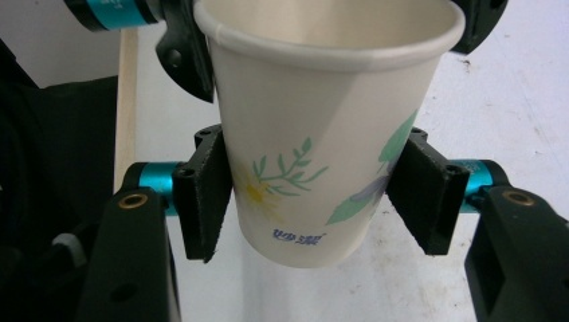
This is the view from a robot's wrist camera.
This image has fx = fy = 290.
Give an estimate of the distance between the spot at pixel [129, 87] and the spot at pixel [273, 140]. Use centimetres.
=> Close to 17.6cm.
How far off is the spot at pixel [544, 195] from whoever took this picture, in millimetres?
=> That's 206mm.
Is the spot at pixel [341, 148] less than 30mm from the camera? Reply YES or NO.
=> NO
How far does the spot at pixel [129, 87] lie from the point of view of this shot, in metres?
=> Around 0.199m.
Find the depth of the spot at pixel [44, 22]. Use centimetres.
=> Around 90.2cm.
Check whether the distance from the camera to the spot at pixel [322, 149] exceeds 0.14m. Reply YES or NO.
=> NO
